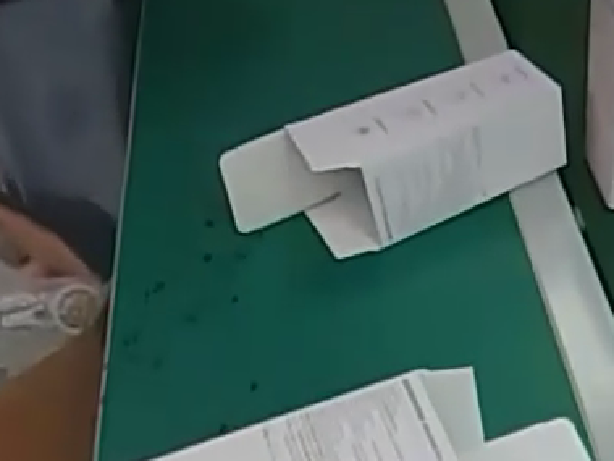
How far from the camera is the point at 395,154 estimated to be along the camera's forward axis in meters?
0.720

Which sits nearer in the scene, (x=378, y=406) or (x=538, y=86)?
(x=378, y=406)

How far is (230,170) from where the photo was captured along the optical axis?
2.456ft

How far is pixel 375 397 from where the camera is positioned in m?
0.571

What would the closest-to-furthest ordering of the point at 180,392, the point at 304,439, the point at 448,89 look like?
1. the point at 304,439
2. the point at 180,392
3. the point at 448,89

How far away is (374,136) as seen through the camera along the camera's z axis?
739mm

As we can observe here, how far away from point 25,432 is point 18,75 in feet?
1.154

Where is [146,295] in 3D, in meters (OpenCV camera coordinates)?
(-0.114, 0.045, 0.752)

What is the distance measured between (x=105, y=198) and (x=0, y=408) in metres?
0.250

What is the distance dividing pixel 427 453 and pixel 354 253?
23.6 cm

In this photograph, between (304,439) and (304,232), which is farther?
(304,232)

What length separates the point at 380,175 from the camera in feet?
2.383

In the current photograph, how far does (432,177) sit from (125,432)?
267 mm

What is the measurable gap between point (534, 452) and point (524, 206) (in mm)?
232

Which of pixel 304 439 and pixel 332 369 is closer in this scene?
pixel 304 439

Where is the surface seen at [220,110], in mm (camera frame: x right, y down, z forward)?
(-119, -167, 1436)

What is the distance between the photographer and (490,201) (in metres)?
0.762

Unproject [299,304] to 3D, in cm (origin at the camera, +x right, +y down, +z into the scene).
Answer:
(-0.4, 5.2, 73.2)

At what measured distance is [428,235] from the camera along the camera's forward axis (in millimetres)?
756

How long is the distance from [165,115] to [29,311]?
415 millimetres

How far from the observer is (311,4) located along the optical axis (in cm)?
129.5

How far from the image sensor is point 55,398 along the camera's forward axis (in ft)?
3.405

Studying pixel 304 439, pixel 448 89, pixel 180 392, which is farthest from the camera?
pixel 448 89
